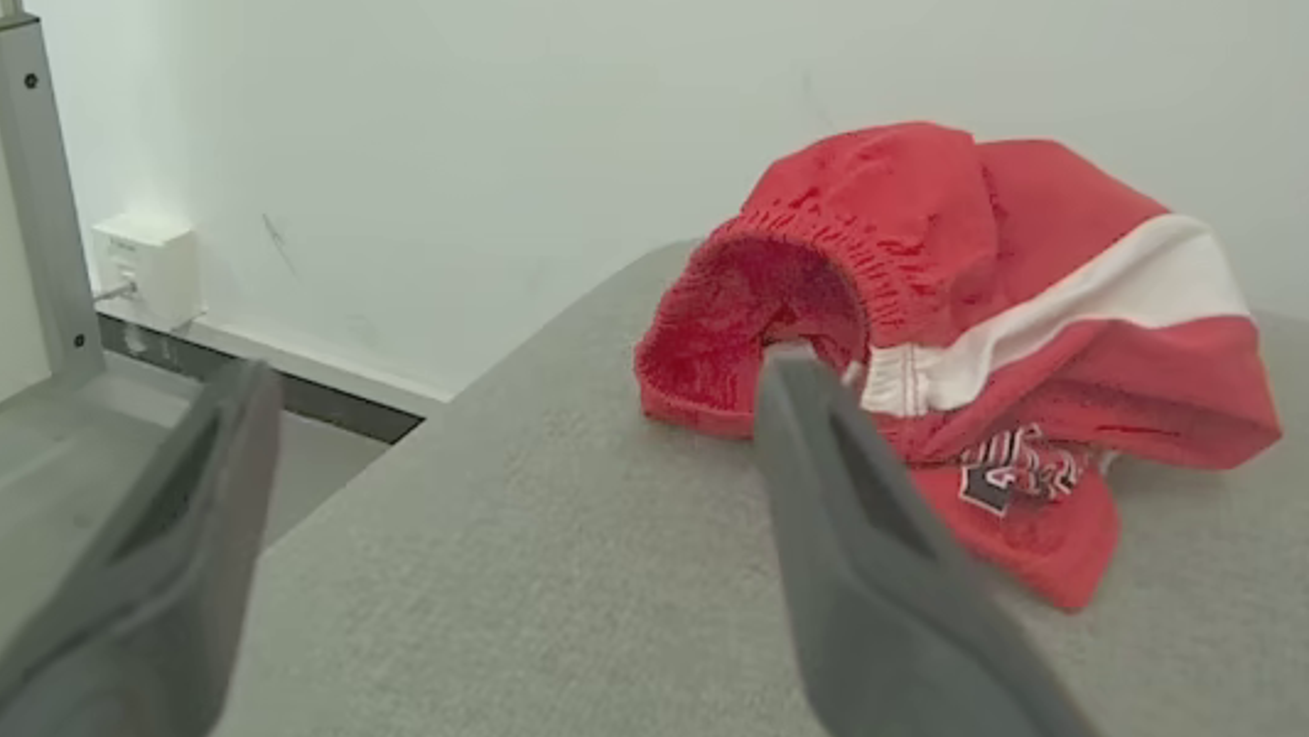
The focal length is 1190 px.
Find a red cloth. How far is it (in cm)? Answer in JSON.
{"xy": [1010, 296], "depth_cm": 34.7}
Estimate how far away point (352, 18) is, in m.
0.897
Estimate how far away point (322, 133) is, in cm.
95.2
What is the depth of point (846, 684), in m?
0.085
